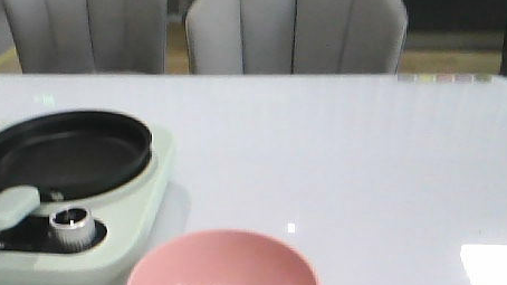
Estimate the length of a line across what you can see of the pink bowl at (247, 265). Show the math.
Physical span: about 13.0 cm
Opposite edges: (131, 272), (319, 282)
Span in pixels = sqrt((319 - 131)^2 + (282 - 272)^2) = 188 px
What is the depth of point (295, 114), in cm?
74.6
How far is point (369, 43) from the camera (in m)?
1.18
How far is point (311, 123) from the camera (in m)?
0.72
